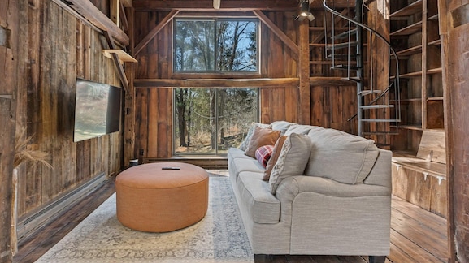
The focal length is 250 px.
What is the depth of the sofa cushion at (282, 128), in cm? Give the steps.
Endpoints: (270, 125), (294, 124)
True span ≈ 35.7 cm
Span in the image = sqrt((294 - 270)^2 + (125 - 124)^2) = 24 px
Depth = focal length * true span / span in the image = 250 * 35.7 / 24 = 371.9 cm
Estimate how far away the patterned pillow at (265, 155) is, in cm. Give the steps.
Endpoints: (272, 145), (262, 166)
True span ≈ 28.0 cm
Span in the image = sqrt((272 - 262)^2 + (166 - 145)^2) = 23 px
Depth = focal length * true span / span in the image = 250 * 28.0 / 23 = 304.3 cm
